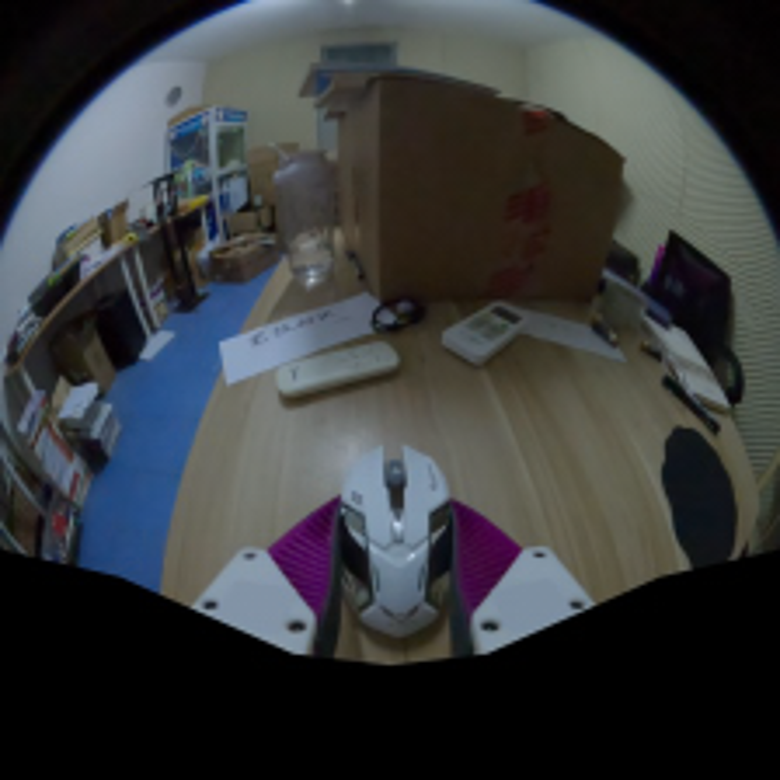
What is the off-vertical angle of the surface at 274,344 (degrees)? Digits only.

89

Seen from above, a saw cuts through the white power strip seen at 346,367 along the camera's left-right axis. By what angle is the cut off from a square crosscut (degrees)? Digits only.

67

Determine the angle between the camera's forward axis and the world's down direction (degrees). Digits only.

46

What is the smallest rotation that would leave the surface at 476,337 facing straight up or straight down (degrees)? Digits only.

2

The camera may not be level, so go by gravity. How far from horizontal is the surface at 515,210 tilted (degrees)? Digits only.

89

